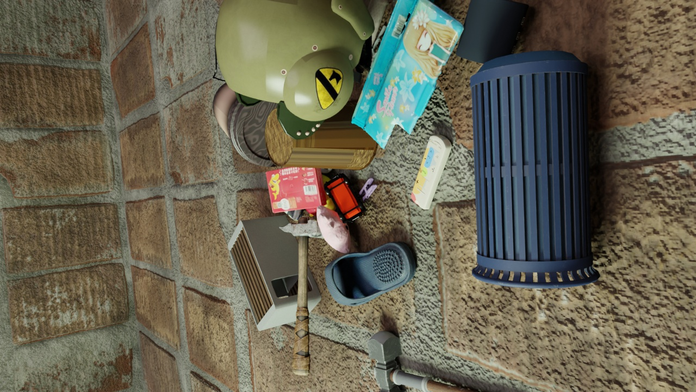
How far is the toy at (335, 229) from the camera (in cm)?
96.0
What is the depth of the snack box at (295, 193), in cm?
101.2
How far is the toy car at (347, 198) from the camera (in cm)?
94.8
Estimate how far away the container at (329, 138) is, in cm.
89.6
